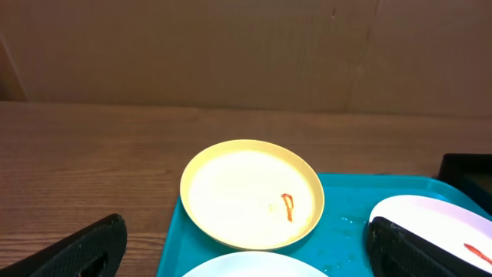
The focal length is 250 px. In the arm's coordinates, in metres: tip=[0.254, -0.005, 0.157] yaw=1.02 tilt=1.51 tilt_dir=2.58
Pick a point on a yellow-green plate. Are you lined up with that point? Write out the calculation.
Yellow-green plate: pixel (252, 195)
Where the gripper would land, going straight down: below the image
Offset right in the image ≈ 0.021 m
Offset up in the image ≈ 0.194 m
Image right, in the arm's axes = (cos(yaw), sin(yaw)) = (cos(1.02), sin(1.02)) = (0.523, 0.852)
Image up, in the arm's axes = (-sin(yaw), cos(yaw)) = (-0.852, 0.523)
Move = offset right × image right + offset up × image up = 0.021 × (0.523, 0.852) + 0.194 × (-0.852, 0.523) = (-0.154, 0.119) m
Goal = tip + move = (0.254, -0.005) + (-0.154, 0.119) = (0.100, 0.114) m
Distance to move = √((-0.154)² + 0.119²) = 0.195 m
Lined up (within 0.02 m)? 0.195 ≥ 0.02, so no
